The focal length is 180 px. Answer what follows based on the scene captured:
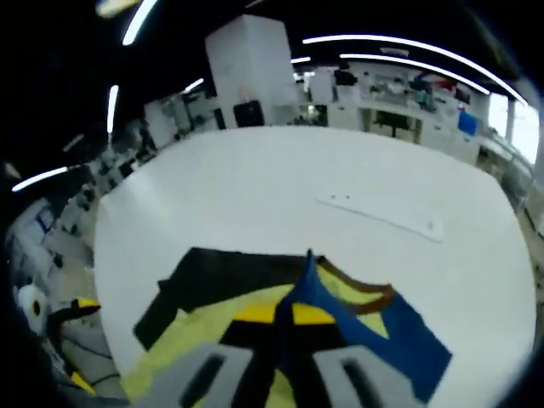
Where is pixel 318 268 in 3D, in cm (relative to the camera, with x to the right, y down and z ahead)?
(5.9, 7.4, 26.4)

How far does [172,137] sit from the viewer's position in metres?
4.478

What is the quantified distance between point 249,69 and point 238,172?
7.809 feet

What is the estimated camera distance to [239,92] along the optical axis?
83.97 inches

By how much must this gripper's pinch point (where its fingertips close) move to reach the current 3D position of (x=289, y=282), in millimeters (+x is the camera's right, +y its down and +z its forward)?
(3, 39, 130)

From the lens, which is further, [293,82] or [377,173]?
[293,82]

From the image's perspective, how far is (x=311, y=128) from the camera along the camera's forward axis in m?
0.877

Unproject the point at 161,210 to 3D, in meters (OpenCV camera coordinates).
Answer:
(-0.390, -0.033, 0.501)

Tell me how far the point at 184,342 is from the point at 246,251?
0.198m

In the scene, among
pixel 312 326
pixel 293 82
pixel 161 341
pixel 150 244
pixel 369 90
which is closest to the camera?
pixel 312 326

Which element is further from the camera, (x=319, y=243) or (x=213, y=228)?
(x=213, y=228)

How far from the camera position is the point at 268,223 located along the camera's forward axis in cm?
37.1

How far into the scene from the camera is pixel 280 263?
0.288 m

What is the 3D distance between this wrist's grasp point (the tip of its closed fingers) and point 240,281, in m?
0.167

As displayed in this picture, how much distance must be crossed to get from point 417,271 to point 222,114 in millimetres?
3257

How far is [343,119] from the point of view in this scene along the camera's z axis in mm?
1827

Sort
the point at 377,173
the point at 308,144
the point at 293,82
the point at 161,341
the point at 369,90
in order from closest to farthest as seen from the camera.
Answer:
the point at 161,341 < the point at 377,173 < the point at 308,144 < the point at 293,82 < the point at 369,90

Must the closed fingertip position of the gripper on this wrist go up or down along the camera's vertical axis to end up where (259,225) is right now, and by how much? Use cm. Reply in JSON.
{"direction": "up", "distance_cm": 4.4}

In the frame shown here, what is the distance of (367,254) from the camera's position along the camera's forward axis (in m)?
0.272

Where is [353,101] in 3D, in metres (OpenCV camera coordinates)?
(0.903, -1.460, 1.710)

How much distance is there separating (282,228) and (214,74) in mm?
3161

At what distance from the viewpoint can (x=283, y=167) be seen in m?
0.550

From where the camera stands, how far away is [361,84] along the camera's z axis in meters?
3.610

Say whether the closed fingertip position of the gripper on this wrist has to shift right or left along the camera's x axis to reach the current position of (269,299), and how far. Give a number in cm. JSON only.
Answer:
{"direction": "left", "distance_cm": 2.7}

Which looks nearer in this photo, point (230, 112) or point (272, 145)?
point (272, 145)

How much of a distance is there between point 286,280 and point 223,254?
13.2cm

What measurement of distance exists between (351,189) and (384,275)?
23.8cm
